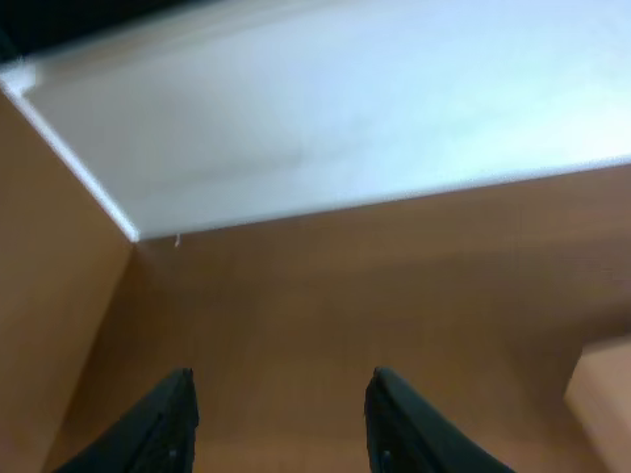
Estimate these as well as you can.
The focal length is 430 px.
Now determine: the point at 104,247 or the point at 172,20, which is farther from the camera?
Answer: The point at 104,247 is further.
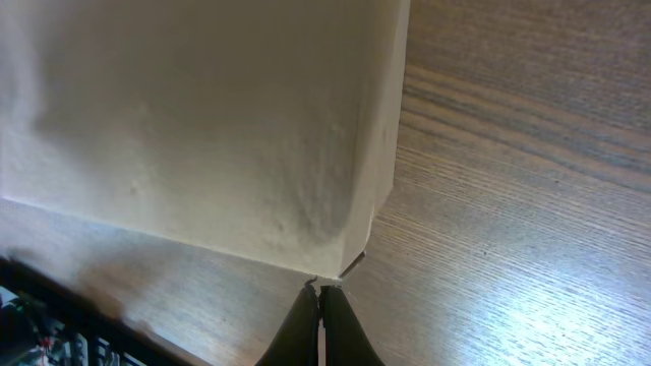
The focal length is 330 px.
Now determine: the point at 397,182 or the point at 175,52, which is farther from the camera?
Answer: The point at 397,182 is further.
